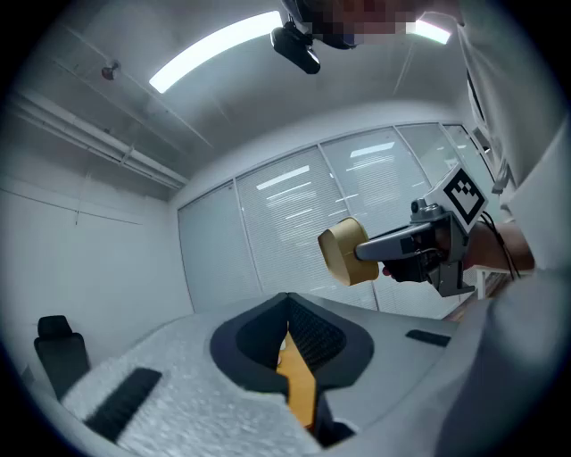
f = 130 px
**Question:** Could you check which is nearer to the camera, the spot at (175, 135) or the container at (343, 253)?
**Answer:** The container at (343, 253)

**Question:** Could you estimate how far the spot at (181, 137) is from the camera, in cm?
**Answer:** 168.9cm

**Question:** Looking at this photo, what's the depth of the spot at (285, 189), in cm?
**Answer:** 145.8cm

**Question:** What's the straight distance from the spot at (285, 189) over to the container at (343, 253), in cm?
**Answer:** 135.6cm

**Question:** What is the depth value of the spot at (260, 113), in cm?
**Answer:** 172.4cm

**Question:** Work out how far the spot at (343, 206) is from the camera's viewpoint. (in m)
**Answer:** 1.293m

